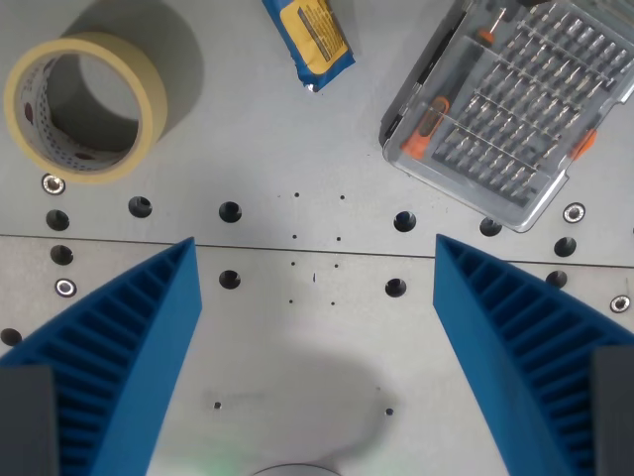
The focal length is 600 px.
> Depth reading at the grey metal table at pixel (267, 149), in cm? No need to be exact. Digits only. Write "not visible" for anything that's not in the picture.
46
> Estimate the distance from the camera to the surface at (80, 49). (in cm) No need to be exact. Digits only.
38
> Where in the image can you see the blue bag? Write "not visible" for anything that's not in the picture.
(310, 39)
